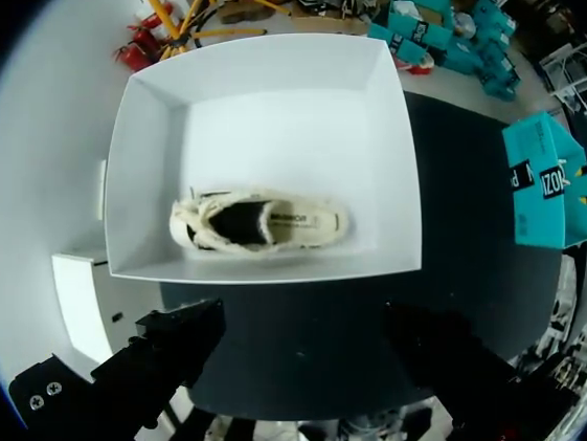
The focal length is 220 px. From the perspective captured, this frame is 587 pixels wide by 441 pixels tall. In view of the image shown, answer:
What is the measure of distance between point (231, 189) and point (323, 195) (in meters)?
0.147

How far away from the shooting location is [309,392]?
1.112 feet

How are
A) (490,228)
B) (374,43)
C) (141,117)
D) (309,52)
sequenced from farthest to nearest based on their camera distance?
1. (490,228)
2. (141,117)
3. (309,52)
4. (374,43)

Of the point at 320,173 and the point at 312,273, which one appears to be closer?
the point at 312,273

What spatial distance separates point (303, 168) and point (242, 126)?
0.426ft

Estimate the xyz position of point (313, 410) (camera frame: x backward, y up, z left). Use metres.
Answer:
(-0.338, -0.399, -0.037)

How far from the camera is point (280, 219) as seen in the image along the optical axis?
1.065 feet

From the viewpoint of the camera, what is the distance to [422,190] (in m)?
0.339

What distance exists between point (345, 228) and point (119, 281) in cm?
65.6

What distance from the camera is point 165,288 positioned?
0.351 metres

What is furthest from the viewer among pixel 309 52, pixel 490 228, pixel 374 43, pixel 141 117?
pixel 490 228

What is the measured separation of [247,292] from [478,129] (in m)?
0.590

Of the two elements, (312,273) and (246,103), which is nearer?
(312,273)

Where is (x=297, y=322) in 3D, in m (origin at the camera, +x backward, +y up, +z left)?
(-0.342, -0.169, -0.006)

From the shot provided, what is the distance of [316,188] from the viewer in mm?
340

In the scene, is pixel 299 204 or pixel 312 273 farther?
pixel 299 204

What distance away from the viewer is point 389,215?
277mm

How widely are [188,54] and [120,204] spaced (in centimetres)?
22.9

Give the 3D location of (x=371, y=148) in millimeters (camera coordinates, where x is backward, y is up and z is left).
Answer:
(-330, 118, -126)

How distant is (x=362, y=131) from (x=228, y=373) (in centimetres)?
51.1

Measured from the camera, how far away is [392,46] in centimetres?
69.8

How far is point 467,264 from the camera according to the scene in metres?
0.332

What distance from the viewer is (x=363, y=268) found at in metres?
0.229
